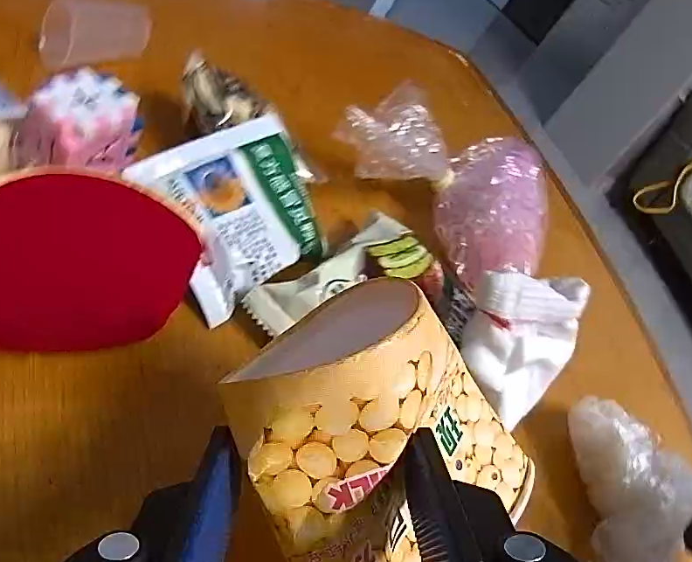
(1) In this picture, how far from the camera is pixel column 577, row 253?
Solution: roughly 0.420 meters
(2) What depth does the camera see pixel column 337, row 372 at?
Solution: roughly 0.104 meters
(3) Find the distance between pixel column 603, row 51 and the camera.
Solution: roughly 2.742 meters
